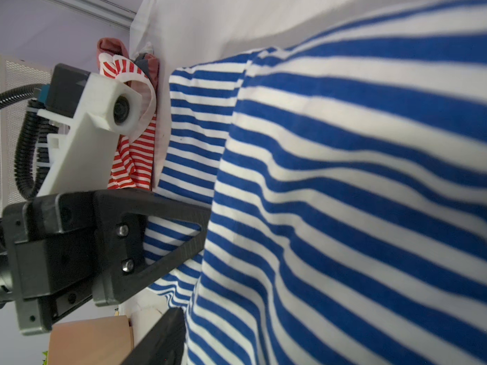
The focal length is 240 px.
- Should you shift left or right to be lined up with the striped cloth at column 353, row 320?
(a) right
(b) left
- (a) right
